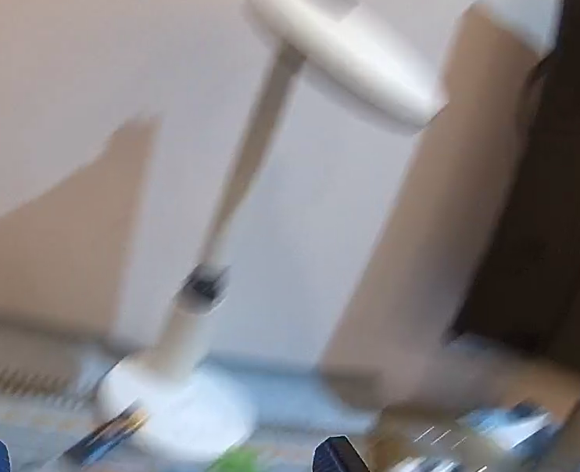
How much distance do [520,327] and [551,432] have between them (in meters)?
0.212

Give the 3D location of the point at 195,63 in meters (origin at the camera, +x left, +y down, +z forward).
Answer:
(0.085, -0.176, 0.458)

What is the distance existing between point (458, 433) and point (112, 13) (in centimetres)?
62.3

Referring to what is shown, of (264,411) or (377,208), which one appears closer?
(264,411)

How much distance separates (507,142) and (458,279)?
20.4 centimetres

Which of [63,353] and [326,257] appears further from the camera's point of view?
[326,257]

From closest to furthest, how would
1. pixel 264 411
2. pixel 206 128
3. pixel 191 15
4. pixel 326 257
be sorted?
pixel 191 15
pixel 206 128
pixel 264 411
pixel 326 257

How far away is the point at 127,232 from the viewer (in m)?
0.485

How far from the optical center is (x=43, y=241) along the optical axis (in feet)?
1.493

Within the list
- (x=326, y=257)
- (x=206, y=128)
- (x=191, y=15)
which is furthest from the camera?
(x=326, y=257)

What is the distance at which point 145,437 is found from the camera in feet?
1.249

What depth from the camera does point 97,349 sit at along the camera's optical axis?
0.499 metres

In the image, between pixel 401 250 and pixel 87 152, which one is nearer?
pixel 87 152

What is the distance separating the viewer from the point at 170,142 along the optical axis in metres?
0.473

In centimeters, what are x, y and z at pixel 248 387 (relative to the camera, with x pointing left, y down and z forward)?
(4.7, 18.2, 55.8)

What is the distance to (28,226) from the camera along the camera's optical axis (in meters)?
0.445

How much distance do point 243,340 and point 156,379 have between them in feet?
0.444

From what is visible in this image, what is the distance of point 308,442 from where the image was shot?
19.96 inches

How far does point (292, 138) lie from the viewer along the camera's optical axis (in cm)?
51.6

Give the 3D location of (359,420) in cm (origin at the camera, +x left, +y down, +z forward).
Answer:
(-10.0, 23.6, 59.9)

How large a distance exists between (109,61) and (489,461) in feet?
2.112

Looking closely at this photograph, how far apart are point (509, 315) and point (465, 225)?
0.132 m

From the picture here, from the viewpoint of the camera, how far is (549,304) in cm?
60.0
